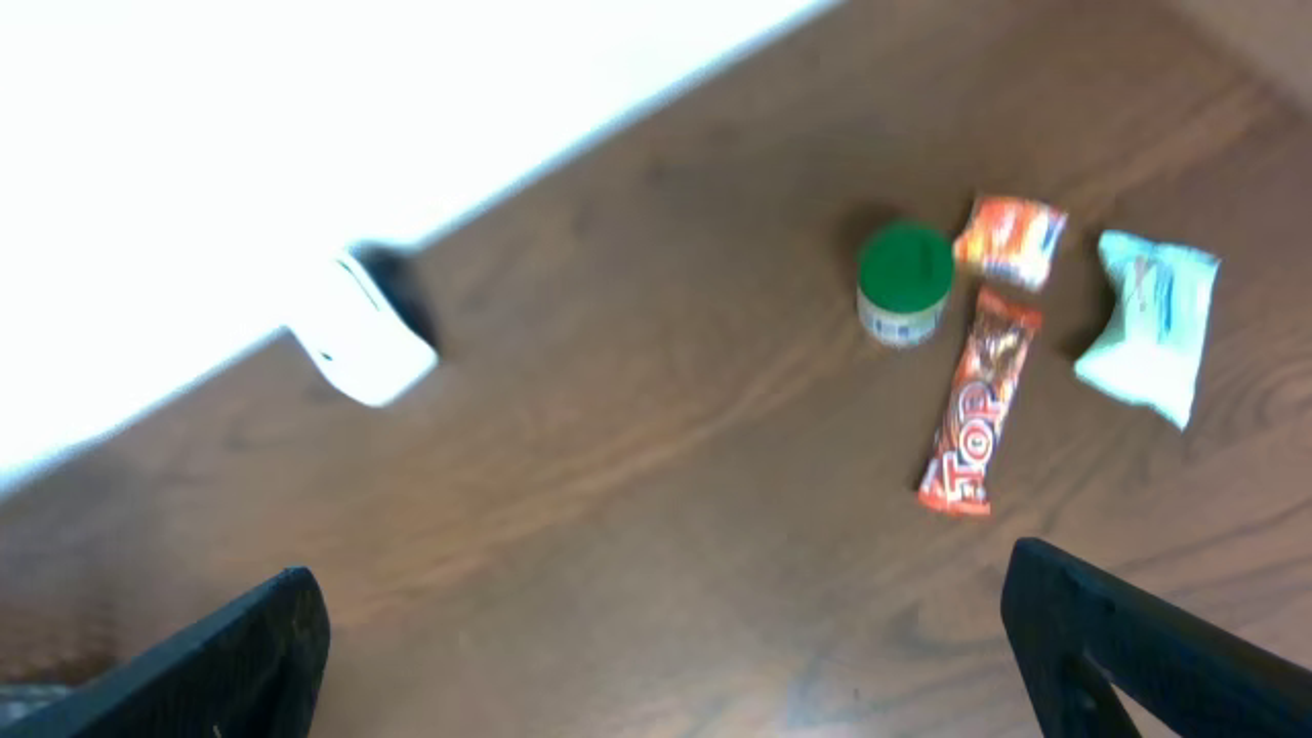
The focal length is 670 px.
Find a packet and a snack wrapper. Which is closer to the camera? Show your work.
Packet: pixel (1140, 359), depth ≈ 45.2 cm
Snack wrapper: pixel (1005, 329), depth ≈ 51.7 cm
Depths: 45.2 < 51.7
Closer: packet
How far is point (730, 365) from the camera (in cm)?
58.2
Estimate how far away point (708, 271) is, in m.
0.619
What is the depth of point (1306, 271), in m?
0.479
